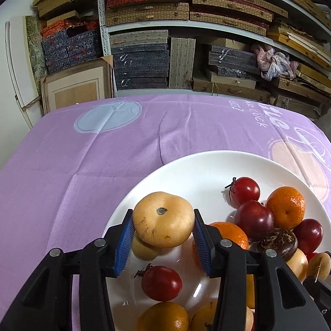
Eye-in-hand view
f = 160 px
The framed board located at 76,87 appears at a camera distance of 0.888m.
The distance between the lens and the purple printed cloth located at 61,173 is 0.210m.
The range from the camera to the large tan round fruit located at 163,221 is 0.096m.
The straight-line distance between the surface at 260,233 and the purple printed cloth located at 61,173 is 0.274m.
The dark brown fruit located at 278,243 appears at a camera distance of 0.093m.
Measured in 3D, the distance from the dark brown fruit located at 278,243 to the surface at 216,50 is 1.117m.
